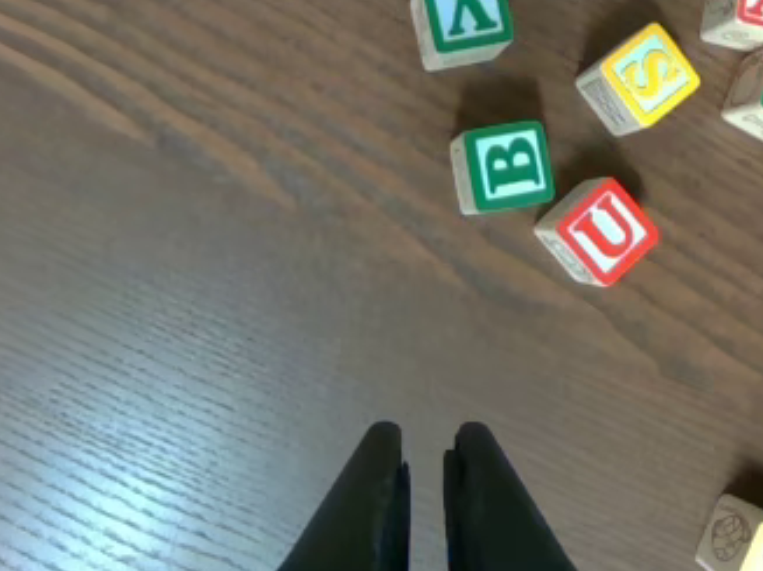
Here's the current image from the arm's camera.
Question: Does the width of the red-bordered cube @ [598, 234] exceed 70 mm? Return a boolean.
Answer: false

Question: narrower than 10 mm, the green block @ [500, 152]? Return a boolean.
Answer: false

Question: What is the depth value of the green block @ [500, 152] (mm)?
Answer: roughly 276 mm

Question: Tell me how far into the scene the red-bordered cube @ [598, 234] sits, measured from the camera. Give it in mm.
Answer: roughly 279 mm

